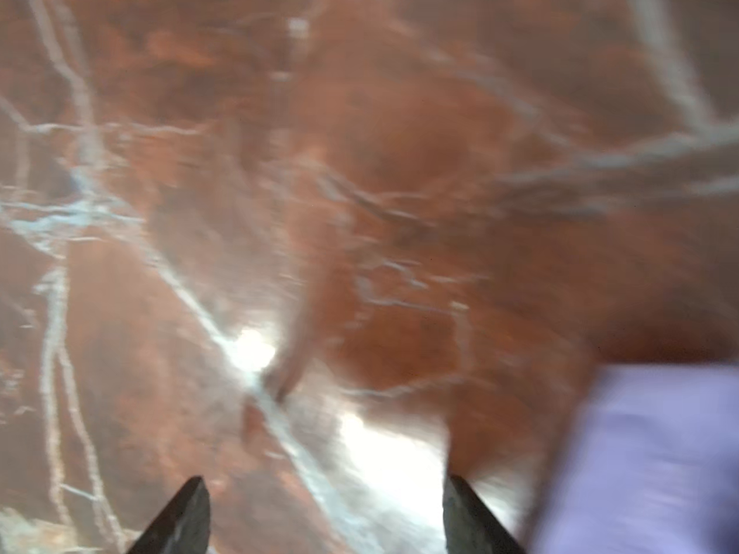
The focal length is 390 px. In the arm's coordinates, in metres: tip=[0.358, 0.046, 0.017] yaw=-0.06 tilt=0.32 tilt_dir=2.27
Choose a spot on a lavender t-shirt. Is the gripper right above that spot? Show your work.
Lavender t-shirt: pixel (711, 493)
Going straight down, the gripper lands at: (329, 474)
Offset right in the picture: about 0.081 m
Offset up in the picture: about 0.012 m, after correcting for the viewing angle (in raw pixels, the point is below the landing spot)
Picture right, in the arm's axes = (cos(yaw), sin(yaw)) = (cos(-0.06), sin(-0.06)) = (0.998, -0.060)
Picture up, in the arm's axes = (-sin(yaw), cos(yaw)) = (0.060, 0.998)
Move = offset right * picture right + offset up * picture up = 0.081 * (0.998, -0.060) + 0.012 * (0.060, 0.998) = (0.082, 0.007) m
Goal = tip + move = (0.358, 0.046) + (0.082, 0.007) = (0.440, 0.053) m
Length of the move = sqrt(0.082^2 + 0.007^2) = 0.082 m
Lined up (within 0.02 m)? 0.082 >= 0.02, so no
